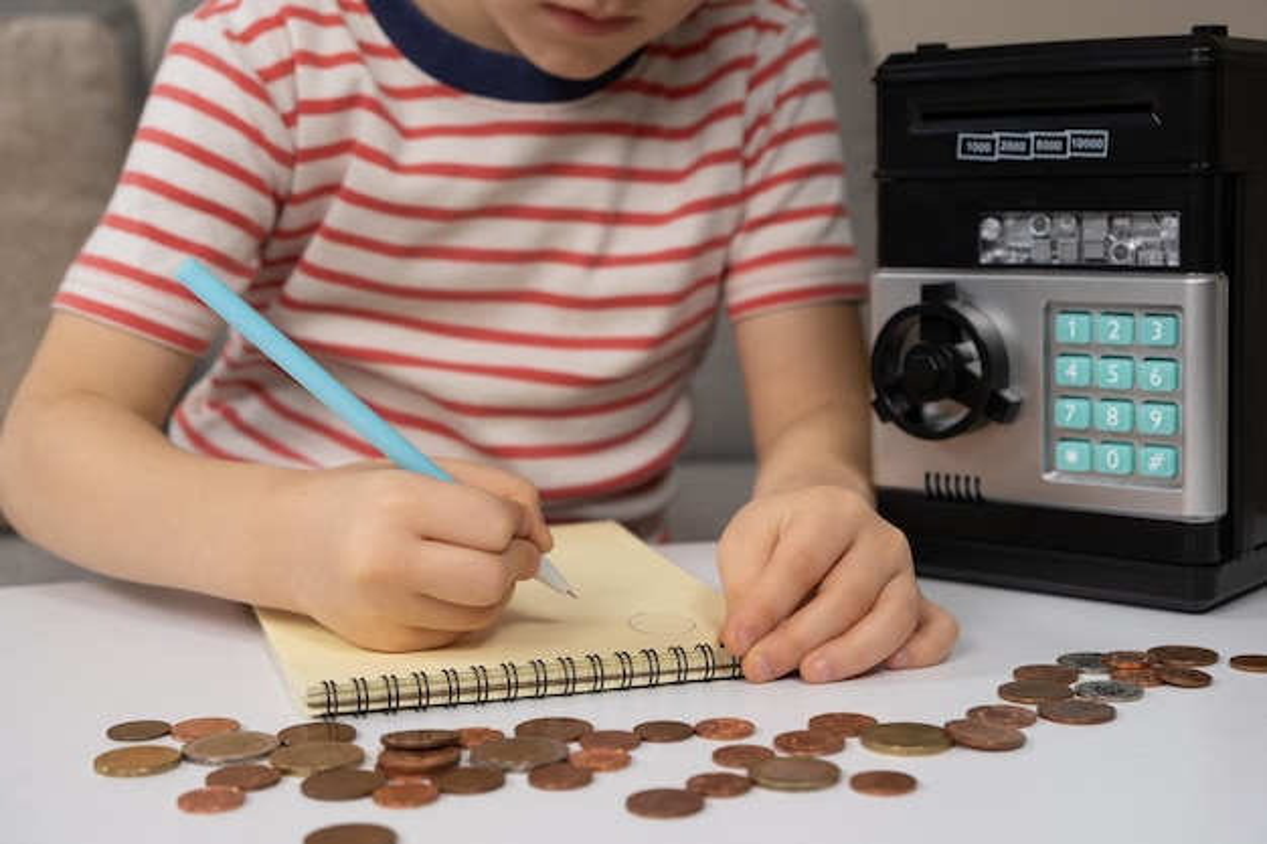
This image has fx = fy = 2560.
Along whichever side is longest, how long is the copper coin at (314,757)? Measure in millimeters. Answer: It's about 22 mm long.
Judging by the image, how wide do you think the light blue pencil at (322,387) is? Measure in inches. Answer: 0.3 in
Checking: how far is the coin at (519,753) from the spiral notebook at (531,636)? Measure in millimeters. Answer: Roughly 96 mm in a straight line.
